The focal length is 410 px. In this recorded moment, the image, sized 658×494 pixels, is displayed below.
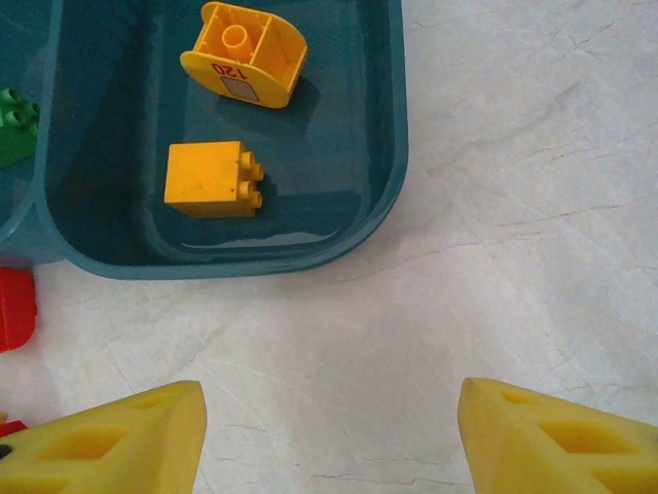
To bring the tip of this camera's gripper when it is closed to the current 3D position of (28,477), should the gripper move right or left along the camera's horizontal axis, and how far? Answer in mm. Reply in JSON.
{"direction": "left", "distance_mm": 44}

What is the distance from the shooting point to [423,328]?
20.6 cm

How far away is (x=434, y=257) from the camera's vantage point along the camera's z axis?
212mm

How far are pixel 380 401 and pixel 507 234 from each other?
4.23 inches

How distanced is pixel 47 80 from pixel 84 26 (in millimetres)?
42

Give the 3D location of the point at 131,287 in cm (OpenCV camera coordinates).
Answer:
(-11.4, 2.3, 23.7)

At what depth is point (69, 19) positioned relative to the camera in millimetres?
198

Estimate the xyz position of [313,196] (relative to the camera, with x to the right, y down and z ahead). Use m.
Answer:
(-0.006, -0.029, 0.227)

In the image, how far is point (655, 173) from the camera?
0.662ft

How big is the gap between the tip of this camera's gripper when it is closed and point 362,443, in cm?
12.6

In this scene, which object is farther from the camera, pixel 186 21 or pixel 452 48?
pixel 186 21

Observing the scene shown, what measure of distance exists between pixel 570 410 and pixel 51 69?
0.237 metres

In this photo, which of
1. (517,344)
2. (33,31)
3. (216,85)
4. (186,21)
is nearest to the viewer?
(517,344)

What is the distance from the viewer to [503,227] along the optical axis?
0.209 metres

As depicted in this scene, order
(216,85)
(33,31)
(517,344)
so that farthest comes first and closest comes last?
(33,31) → (216,85) → (517,344)

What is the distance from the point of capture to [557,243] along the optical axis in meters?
0.203

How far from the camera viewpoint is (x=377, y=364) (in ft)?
0.678

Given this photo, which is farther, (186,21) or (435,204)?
(186,21)

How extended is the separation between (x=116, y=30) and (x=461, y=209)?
219mm

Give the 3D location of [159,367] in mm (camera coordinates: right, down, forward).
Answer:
(-92, 67, 225)

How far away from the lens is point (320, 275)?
0.722 ft

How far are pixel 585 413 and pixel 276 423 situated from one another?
16.8 cm

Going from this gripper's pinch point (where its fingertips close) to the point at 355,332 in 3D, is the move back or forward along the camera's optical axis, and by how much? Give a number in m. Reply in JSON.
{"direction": "forward", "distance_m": 0.119}

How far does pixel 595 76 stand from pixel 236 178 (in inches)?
7.84

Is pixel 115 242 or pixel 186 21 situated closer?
pixel 115 242

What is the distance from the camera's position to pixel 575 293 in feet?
0.648

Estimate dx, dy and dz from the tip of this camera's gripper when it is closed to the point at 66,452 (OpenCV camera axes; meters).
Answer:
(-0.045, -0.001, -0.026)
